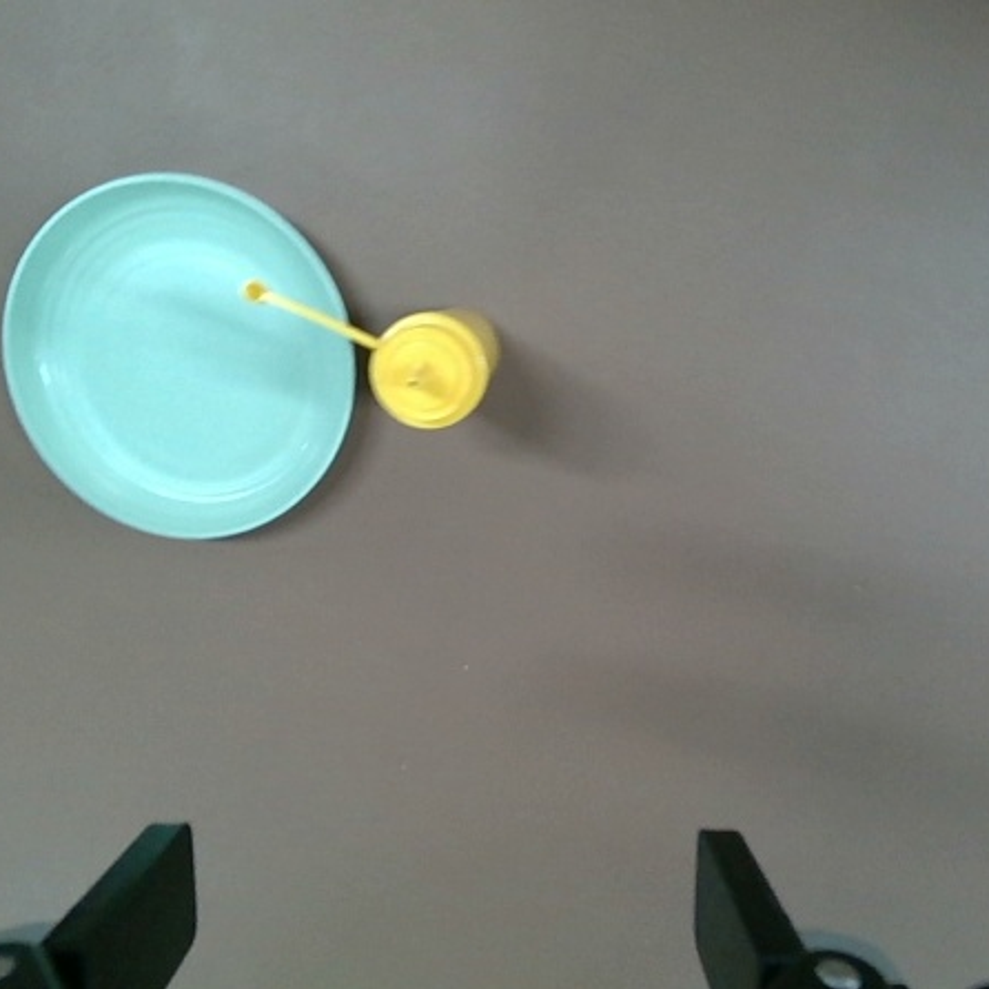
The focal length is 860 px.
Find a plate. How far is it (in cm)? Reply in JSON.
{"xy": [185, 404], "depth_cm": 49.6}
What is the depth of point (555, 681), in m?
0.538
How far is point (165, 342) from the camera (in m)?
0.488
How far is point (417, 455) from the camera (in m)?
0.505
